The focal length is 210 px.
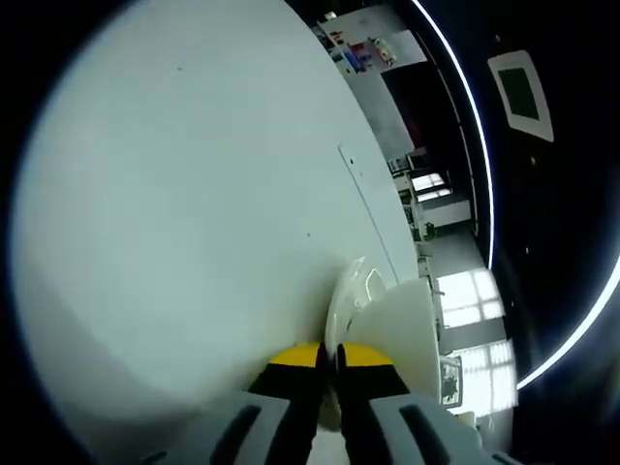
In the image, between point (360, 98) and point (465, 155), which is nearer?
point (360, 98)

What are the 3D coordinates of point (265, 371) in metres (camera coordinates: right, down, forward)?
(-0.027, 0.055, 0.079)

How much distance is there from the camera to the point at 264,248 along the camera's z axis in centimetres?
10.6

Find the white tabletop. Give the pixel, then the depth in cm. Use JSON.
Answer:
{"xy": [194, 194], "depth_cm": 7.3}

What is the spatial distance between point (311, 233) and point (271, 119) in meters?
0.097

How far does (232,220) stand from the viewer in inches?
3.58

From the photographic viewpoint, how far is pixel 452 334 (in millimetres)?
3836

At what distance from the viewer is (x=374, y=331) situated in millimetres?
122

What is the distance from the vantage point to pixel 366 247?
25.8cm

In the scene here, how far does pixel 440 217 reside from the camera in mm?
5389

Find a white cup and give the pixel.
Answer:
[407,329]

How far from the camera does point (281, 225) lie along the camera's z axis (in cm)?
12.2

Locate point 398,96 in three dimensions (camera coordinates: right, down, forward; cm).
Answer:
(179.5, -375.4, 368.9)

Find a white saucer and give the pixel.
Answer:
(341,300)

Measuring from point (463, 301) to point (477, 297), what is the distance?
1.307ft

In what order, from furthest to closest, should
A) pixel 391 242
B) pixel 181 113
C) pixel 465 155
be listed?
pixel 465 155
pixel 391 242
pixel 181 113

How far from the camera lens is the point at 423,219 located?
15.440 feet

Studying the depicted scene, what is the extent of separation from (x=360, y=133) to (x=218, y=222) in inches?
18.93

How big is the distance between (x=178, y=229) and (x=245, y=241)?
1.41 inches

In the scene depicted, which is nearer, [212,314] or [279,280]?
[212,314]
